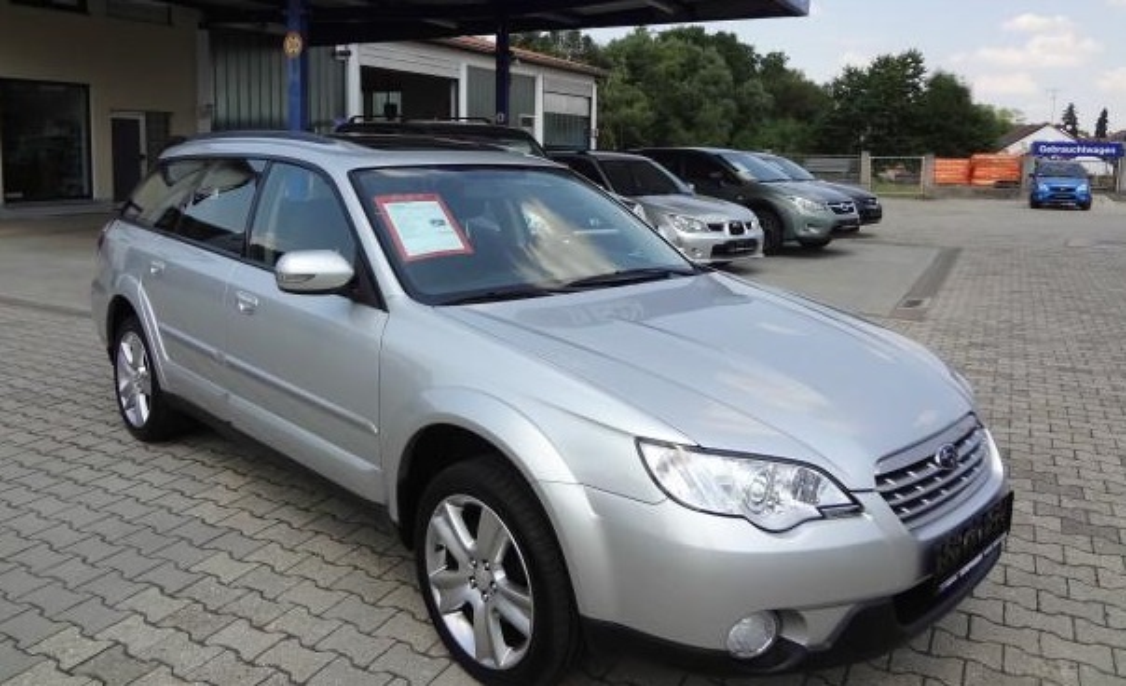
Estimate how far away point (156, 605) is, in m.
3.535
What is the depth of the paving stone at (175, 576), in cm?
375.1
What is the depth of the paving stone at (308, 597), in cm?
361.3
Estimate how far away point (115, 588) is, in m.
3.662
